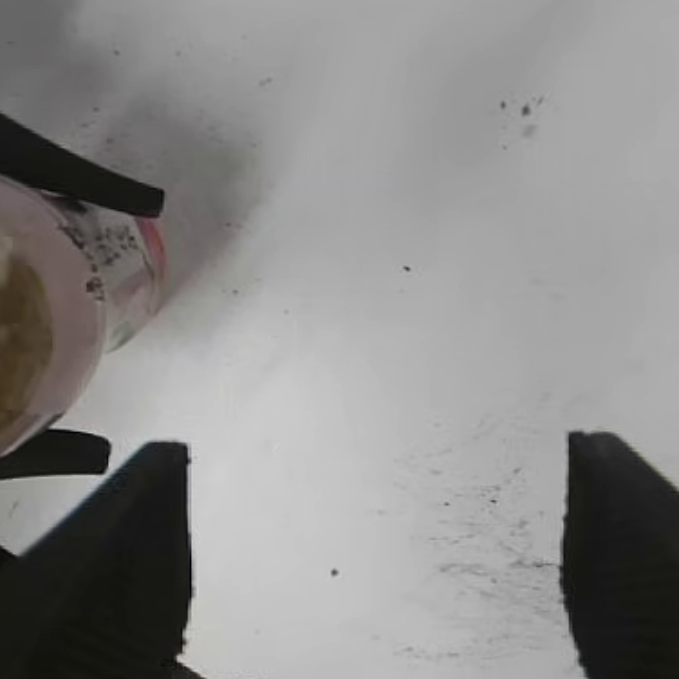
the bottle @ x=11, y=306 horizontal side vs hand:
left
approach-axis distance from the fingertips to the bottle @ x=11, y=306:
79 mm
